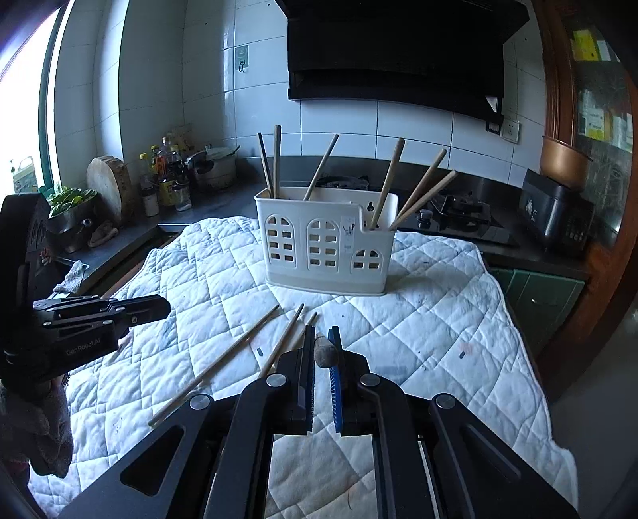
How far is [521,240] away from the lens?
60.1 centimetres

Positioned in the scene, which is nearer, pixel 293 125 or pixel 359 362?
pixel 359 362

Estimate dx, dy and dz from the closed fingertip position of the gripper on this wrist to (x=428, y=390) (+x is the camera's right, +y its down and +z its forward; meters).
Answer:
(0.120, 0.094, 0.099)

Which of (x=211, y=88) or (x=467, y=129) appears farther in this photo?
(x=211, y=88)

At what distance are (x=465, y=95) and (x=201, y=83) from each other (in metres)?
1.22

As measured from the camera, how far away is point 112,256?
1.777ft

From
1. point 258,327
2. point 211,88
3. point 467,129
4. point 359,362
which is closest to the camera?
point 359,362

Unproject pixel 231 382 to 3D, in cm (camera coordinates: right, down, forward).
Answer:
(-9.5, 12.3, 24.1)

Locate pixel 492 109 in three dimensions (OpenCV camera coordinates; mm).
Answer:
(713, -661, 645)

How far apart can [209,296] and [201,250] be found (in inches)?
6.60

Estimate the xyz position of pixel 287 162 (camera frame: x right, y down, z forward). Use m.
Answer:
(-0.136, -0.492, 1.025)

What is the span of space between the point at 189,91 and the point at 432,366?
147.1 cm

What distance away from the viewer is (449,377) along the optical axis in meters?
0.24

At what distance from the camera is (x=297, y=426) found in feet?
0.21

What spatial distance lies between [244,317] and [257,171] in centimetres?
92.7

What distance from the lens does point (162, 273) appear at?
42.6 centimetres

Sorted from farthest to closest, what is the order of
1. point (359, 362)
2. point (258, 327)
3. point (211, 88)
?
1. point (211, 88)
2. point (258, 327)
3. point (359, 362)

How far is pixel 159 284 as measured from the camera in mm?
394

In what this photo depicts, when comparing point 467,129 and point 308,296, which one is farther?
point 467,129

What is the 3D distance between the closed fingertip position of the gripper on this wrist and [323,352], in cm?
3.3

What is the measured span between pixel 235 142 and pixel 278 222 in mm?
961

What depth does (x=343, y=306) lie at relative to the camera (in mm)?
350

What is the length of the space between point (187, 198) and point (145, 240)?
0.766 feet

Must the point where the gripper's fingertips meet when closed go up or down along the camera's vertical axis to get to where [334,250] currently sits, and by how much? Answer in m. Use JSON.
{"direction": "up", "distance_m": 0.065}

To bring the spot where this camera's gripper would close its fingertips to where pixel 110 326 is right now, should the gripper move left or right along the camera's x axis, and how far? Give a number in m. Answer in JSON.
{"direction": "left", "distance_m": 0.129}

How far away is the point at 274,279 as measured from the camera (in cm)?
38.9

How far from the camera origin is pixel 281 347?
11.27 inches
